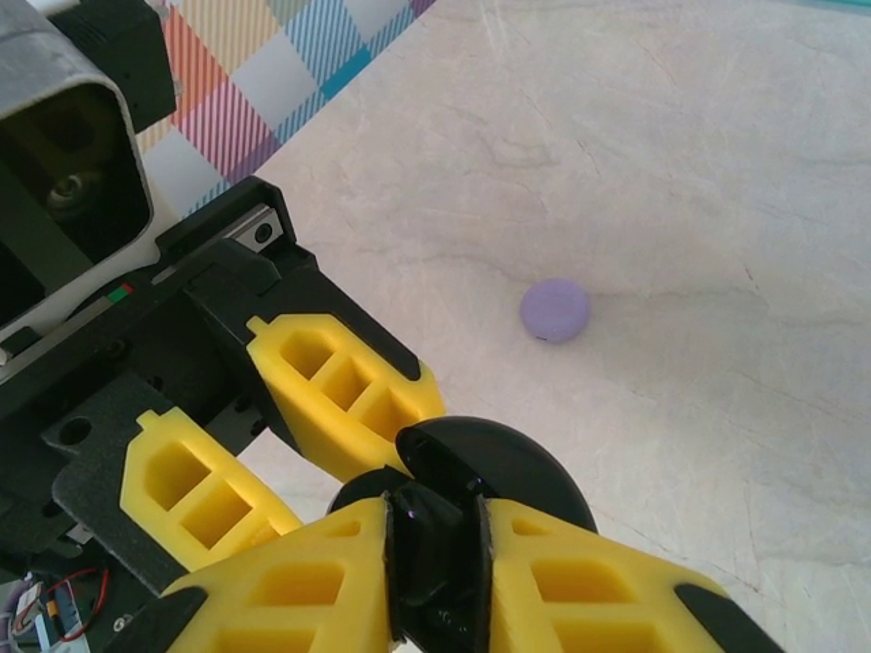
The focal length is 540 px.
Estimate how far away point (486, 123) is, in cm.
53.7
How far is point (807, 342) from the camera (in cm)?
33.4
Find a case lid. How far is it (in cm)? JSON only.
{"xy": [511, 468], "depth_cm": 9.5}
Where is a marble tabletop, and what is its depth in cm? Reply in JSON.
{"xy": [679, 203], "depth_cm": 41.4}
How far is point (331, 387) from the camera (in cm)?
11.8
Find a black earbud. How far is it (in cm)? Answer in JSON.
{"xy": [437, 572], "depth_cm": 8.3}
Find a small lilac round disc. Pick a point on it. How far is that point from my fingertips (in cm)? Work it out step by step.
Where the fingertips would meet: at (437, 530), depth ~ 9.3 cm
Small lilac round disc: at (557, 309), depth ~ 38.8 cm
Ahead = object depth - fingertip depth = 38.8 - 9.3 = 29.5 cm
Right of the fingertips ~ 9.1 cm
Down from the fingertips ~ -4.9 cm
Distance = sqrt(ahead**2 + right**2 + down**2) = sqrt(29.5**2 + 9.1**2 + (-4.9)**2) = 31.3 cm
